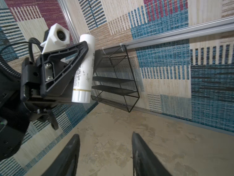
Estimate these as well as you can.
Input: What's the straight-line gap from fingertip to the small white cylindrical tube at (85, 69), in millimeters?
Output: ~84 millimeters.
